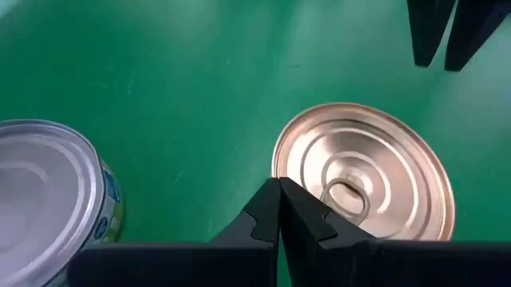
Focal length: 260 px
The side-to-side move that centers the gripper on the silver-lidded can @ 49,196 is 9.5cm to the left.
